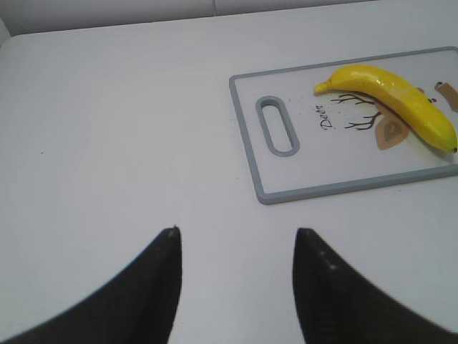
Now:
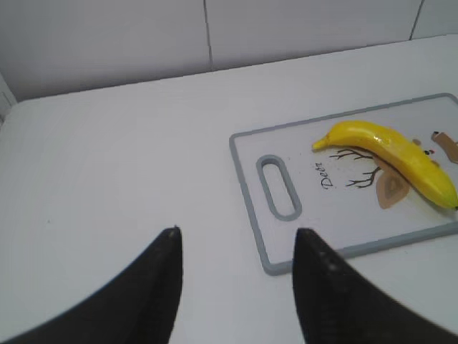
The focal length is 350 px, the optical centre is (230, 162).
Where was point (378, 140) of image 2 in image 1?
[381, 84]
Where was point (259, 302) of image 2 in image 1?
[252, 229]
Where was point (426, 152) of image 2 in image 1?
[429, 100]
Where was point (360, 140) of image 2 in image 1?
[362, 85]
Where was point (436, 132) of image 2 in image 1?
[439, 83]
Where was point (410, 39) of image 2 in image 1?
out of view
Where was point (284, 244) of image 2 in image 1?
[280, 177]
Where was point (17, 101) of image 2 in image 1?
[11, 35]
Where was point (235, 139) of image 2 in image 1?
[235, 80]
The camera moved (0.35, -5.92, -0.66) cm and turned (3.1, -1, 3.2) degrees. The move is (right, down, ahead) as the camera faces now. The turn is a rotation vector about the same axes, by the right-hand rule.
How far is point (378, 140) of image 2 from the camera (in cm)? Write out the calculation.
Same point in image 1: (381, 84)
Lens distortion: small
Corrected for the turn = (381, 84) rotated by (-3.1, 1, -3.2) degrees = (382, 95)
Parallax in y = 95 - 140 = -45 px
Pixels from centre = 95 - 162 = -67 px
Depth = (focal length * move down - pixels from centre * move ahead) / parallax = (350 * (-5.92) - (-67) * (-0.66)) / (-45) = (-2072 - 44.22) / (-45) = -2116.22 / (-45) = 47.0 cm
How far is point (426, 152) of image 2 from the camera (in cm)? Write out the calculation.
Same point in image 1: (429, 100)
Lens distortion: small
Corrected for the turn = (429, 100) rotated by (-3.1, 1, -3.2) degrees = (432, 108)
Parallax in y = 108 - 152 = -44 px
Pixels from centre = 108 - 162 = -54 px
Depth = (focal length * move down - pixels from centre * move ahead) / parallax = (350 * (-5.92) - (-54) * (-0.66)) / (-44) = (-2072 - 35.64) / (-44) = -2107.64 / (-44) = 47.9 cm
